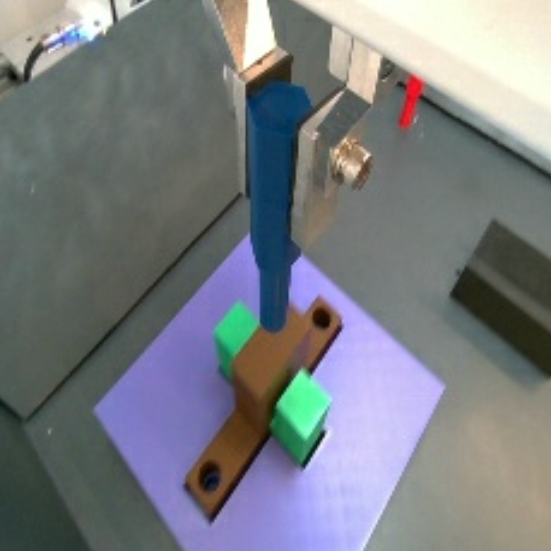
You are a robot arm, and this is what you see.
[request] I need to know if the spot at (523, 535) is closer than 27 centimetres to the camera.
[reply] no
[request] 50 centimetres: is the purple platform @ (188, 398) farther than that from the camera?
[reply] no
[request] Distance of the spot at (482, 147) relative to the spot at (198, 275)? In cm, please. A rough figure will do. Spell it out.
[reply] forty-four centimetres
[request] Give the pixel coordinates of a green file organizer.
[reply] not in the image
